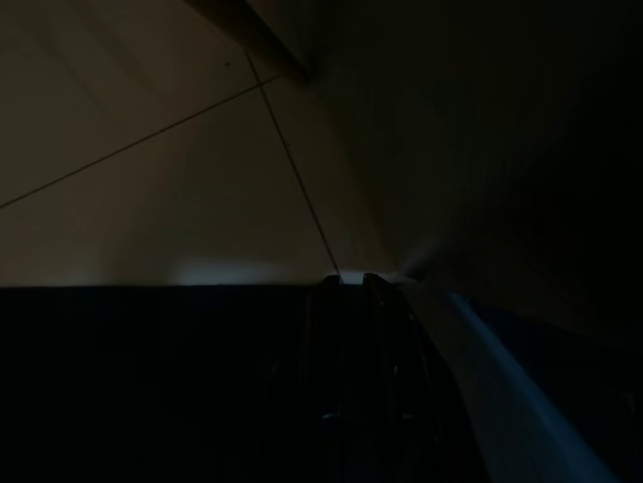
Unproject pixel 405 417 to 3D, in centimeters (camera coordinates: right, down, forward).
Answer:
(1.4, 3.2, 7.3)

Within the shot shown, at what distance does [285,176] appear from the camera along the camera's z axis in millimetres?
560

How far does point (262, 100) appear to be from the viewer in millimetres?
569

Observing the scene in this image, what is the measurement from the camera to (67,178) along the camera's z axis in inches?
23.46

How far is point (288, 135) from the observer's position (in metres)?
0.565

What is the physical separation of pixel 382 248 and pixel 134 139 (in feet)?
1.308

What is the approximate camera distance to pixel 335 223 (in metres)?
0.552

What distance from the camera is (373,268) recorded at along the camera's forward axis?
0.548 meters

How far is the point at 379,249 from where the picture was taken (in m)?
0.549

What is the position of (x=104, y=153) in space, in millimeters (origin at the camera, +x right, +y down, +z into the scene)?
(-334, -134, 594)

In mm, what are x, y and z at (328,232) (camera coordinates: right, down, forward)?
(1, -13, 553)

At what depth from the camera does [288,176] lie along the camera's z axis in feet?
1.836

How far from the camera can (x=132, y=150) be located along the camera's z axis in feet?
1.925
